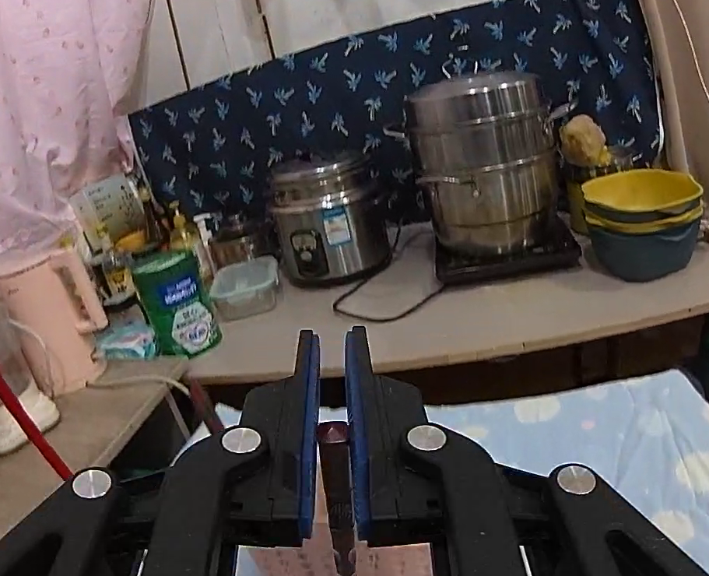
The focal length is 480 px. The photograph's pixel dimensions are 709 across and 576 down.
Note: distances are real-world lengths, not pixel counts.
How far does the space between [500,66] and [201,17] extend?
2.833 feet

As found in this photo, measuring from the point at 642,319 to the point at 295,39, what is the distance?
1100mm

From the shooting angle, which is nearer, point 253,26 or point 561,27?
point 561,27

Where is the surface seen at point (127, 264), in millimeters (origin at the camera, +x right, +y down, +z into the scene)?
(-551, -47, 1085)

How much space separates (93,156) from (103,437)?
2.795 ft

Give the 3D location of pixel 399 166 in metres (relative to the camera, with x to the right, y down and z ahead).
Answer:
(0.117, -0.307, 1.206)

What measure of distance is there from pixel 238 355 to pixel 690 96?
1.129 metres

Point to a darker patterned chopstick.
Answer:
[348, 575]

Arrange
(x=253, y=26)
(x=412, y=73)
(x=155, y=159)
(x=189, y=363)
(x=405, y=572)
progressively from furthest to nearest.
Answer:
1. (x=155, y=159)
2. (x=253, y=26)
3. (x=412, y=73)
4. (x=189, y=363)
5. (x=405, y=572)

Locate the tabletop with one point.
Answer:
(626, 427)

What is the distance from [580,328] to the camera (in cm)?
67.5

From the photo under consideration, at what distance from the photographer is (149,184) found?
1.349 meters

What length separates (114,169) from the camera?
1.258 meters

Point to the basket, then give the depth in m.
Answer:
(393, 575), 0.346 m

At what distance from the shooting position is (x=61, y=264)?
0.714 m

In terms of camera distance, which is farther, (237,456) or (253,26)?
(253,26)

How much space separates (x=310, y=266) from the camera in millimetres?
1017

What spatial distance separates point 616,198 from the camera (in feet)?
2.659

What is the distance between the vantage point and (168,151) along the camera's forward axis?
129.1cm

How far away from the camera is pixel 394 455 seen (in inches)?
3.20
